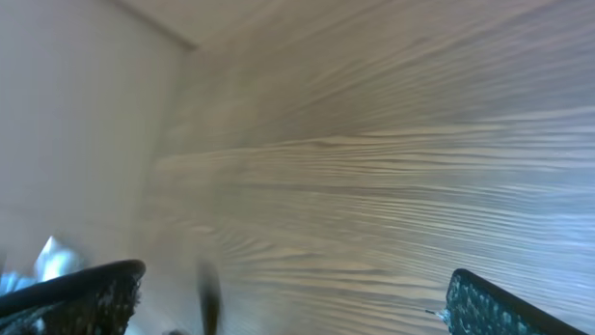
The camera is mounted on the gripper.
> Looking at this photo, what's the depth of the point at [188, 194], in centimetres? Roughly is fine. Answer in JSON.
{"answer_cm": 73}
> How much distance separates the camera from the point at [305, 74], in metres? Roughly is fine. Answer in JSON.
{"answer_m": 0.54}
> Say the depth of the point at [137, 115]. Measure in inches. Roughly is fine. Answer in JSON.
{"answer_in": 38}
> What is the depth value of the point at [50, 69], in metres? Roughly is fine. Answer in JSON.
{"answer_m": 0.82}
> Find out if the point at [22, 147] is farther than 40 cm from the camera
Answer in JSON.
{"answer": true}
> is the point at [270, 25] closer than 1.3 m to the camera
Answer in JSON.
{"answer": true}
